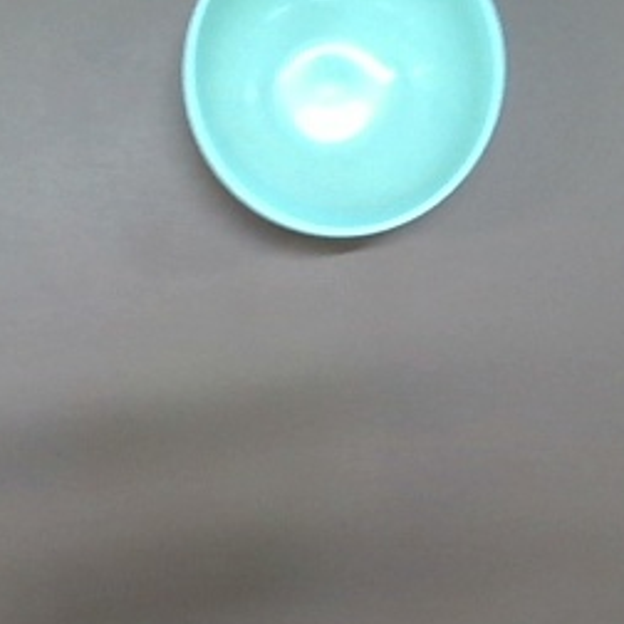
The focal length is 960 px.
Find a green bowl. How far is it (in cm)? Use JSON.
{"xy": [345, 60], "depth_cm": 44.0}
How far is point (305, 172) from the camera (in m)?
0.446
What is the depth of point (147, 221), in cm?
46.1
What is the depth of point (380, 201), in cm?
43.7
